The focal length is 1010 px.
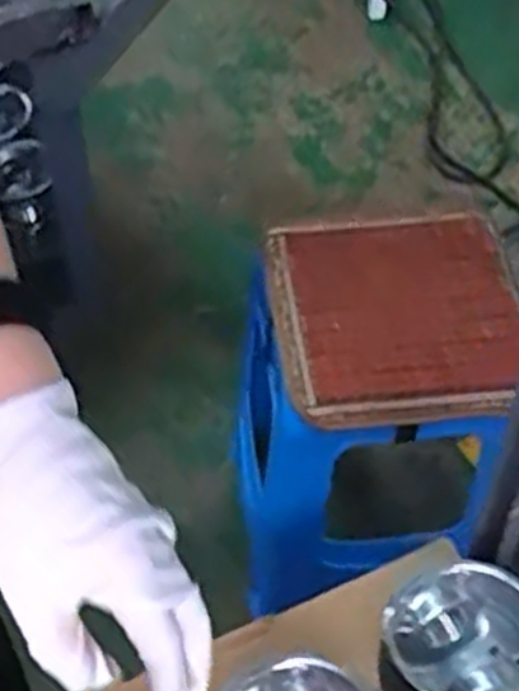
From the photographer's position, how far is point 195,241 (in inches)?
74.18

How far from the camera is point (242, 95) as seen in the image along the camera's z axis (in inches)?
88.71

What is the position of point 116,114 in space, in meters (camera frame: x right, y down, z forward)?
(-0.296, -0.466, 2.248)

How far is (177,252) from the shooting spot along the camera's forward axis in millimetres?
1844

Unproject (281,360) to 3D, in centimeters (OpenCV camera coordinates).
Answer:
(2.5, 1.9, 113.8)

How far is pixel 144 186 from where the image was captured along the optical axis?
6.615ft

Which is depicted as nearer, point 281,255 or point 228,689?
point 228,689

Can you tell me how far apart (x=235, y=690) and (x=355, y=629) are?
138 mm

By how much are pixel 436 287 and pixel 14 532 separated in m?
0.84

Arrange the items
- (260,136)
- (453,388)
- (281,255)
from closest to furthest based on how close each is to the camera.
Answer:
(453,388), (281,255), (260,136)

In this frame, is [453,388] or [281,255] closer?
[453,388]

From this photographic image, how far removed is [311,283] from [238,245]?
0.74m

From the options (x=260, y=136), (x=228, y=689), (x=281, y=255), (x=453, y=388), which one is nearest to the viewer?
(x=228, y=689)

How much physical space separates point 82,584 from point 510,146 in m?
1.83

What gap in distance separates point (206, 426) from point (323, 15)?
116.3 centimetres

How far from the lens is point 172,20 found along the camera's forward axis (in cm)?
242.6

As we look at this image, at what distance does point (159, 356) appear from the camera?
1.75 m

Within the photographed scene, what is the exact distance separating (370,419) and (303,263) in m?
0.22

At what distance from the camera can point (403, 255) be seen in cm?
123.0

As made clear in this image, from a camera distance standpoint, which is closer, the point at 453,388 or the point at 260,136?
the point at 453,388

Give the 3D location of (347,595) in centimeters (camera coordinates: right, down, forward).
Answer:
(6.8, 19.0, 75.3)

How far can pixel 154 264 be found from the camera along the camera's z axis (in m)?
1.81

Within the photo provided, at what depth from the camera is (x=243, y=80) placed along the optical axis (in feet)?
7.44
